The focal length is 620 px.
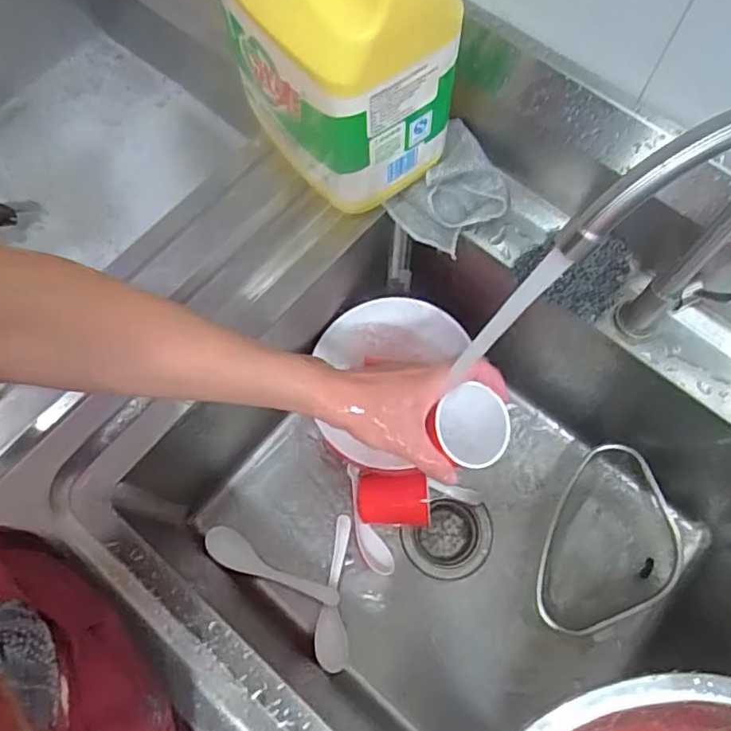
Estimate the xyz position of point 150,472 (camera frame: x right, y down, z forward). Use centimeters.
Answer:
(-20.7, 10.3, 60.4)

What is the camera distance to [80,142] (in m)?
0.869

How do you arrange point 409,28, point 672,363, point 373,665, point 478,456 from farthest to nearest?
point 373,665, point 672,363, point 478,456, point 409,28

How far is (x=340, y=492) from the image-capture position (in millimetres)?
782

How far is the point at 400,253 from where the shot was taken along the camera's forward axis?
74.8cm

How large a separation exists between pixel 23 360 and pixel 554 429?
629 mm

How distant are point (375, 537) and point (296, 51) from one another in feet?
1.765

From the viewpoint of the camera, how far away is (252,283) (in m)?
0.599

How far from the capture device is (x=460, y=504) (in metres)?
0.787

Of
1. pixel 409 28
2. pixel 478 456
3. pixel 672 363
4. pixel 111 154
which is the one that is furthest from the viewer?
pixel 111 154

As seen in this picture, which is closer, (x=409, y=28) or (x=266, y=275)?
(x=409, y=28)

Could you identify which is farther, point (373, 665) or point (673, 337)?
point (373, 665)

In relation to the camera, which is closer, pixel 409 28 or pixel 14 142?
pixel 409 28

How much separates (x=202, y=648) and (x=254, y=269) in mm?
335

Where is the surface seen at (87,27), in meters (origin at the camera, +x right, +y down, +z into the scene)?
(-0.402, -0.491, 0.888)

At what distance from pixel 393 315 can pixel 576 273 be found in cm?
23.2

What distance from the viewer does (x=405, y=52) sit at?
0.441 meters

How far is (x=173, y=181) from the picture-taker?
2.645 ft

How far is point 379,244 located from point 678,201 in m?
0.320

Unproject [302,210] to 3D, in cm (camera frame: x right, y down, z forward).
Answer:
(-6.4, -15.9, 62.7)

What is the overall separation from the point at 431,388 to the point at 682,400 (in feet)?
0.897

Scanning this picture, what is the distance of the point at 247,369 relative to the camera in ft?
1.396

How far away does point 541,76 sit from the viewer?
0.534 m
